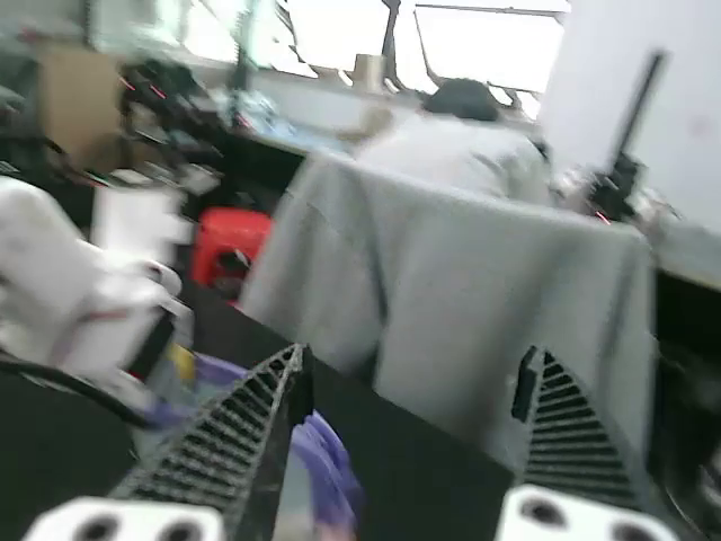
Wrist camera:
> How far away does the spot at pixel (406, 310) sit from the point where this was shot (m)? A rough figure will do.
0.7
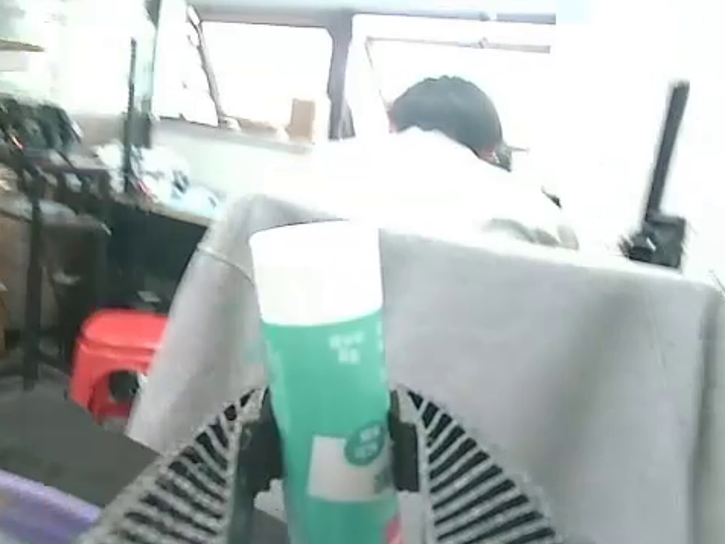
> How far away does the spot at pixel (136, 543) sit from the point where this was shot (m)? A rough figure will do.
0.1
